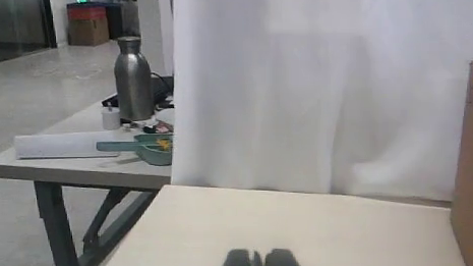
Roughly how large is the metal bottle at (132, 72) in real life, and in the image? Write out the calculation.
True size ≈ 15.3 cm
Endpoints: (128, 37), (138, 119)
Apparent size = √((138 − 128)² + (119 − 37)²) = 83 px
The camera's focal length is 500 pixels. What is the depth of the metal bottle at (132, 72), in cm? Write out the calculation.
Distance from the camera = focal length × true size / apparent size = 500 × 15.3 / 83 = 92.2 cm
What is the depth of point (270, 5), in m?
0.620
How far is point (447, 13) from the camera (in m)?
0.611
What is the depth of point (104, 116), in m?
0.963
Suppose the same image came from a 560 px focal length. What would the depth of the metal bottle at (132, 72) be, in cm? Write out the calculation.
Distance from the camera = focal length × true size / apparent size = 560 × 15.3 / 83 = 103.2 cm
